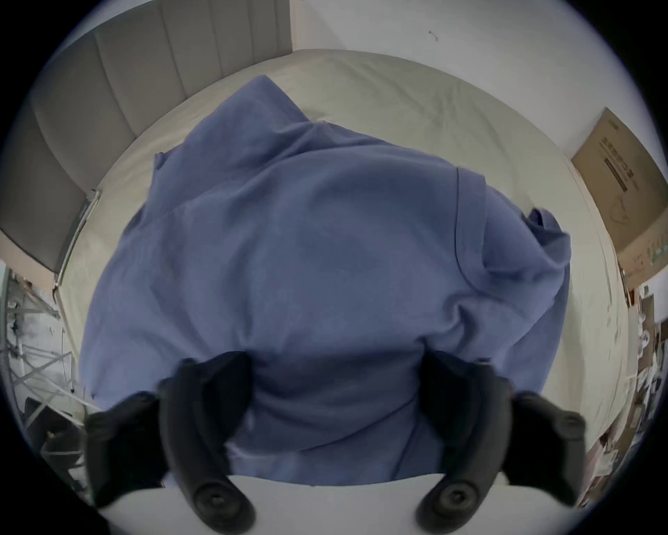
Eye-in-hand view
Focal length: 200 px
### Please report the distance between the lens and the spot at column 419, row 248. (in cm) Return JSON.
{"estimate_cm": 13.5}

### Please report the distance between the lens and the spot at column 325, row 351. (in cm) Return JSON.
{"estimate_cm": 12.1}

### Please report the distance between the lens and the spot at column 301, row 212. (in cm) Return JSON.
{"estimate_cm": 13.5}

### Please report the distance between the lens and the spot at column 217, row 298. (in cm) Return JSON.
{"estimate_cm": 12.9}

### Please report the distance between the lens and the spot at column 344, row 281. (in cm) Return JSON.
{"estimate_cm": 13.0}

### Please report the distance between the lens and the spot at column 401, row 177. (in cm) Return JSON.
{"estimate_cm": 13.4}

